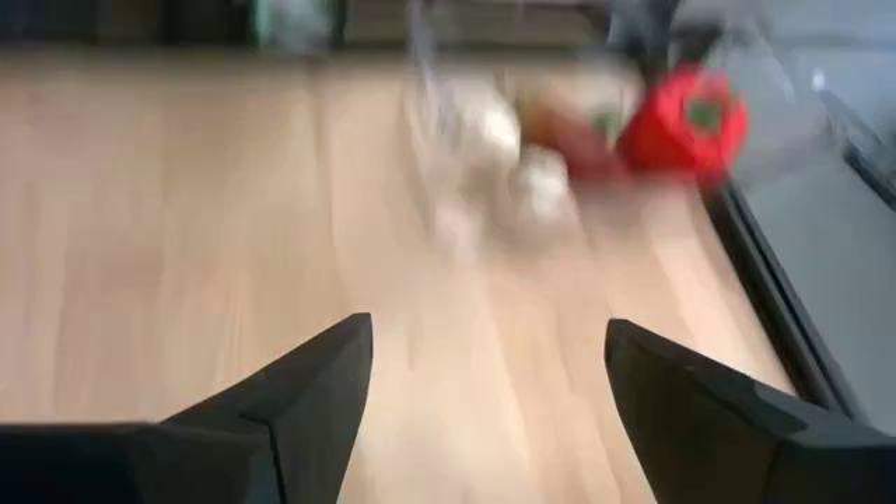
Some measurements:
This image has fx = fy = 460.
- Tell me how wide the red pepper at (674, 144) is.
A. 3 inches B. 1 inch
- A
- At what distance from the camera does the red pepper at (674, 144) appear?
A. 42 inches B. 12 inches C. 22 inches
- B
